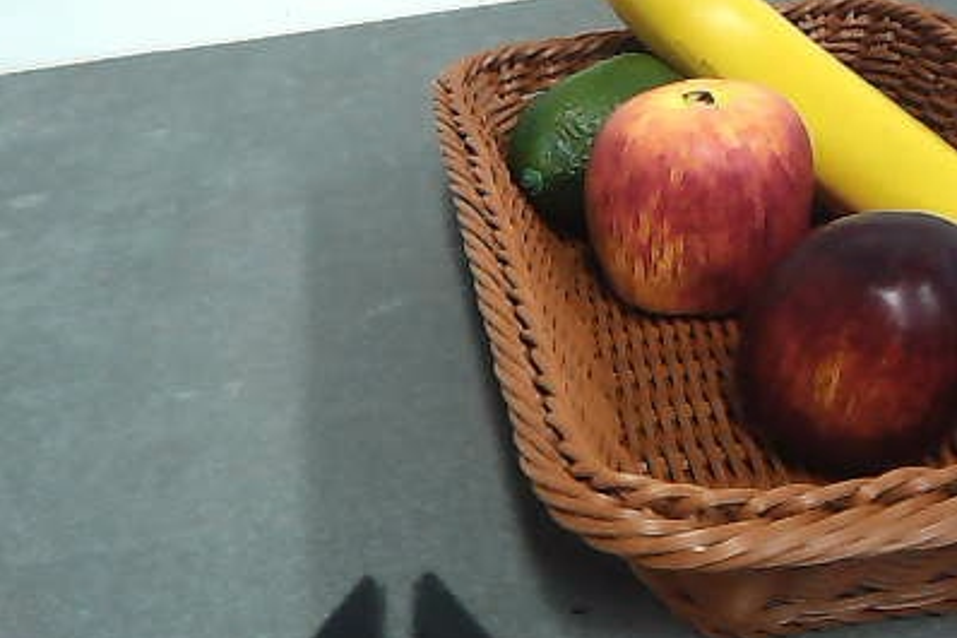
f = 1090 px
Pushing the apple near <700, 176> from its left side in the image, would it travel toward the middle or the edge of the photo? -> The edge
Cropping away the lower part of the picture bit by bit, which of the apple near <700, 176> or the banana near <688, 8> is the last to remain? -> The banana
